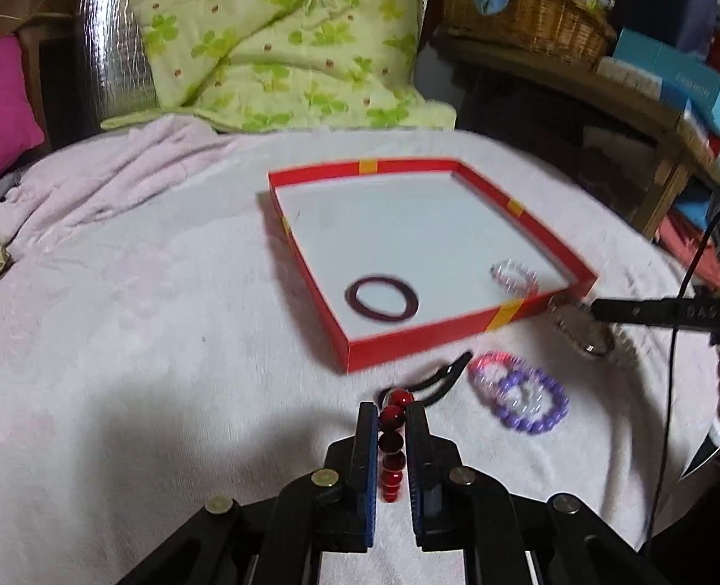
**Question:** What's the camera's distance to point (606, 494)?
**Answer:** 6.1 inches

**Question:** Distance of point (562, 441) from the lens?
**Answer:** 7.3 inches

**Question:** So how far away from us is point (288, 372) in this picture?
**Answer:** 8.5 inches

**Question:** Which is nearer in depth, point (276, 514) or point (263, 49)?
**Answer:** Point (276, 514)

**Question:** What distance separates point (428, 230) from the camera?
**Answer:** 13.3 inches

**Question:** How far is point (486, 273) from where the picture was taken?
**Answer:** 11.7 inches

